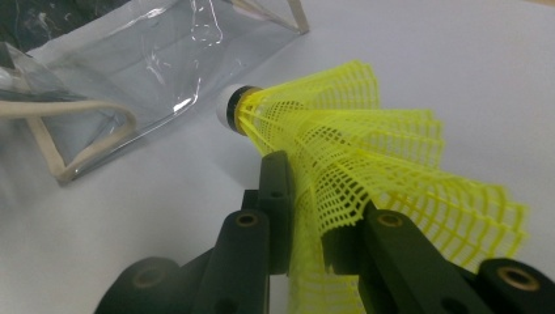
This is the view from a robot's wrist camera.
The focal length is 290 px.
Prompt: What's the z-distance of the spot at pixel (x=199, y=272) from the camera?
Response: 64 millimeters

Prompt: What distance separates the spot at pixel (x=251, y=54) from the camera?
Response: 263 millimeters

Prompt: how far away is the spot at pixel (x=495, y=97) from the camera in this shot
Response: 187 millimeters

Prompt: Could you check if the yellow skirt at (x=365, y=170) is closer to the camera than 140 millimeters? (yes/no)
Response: yes

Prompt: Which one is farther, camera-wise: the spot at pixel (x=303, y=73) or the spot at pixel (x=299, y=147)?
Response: the spot at pixel (x=303, y=73)

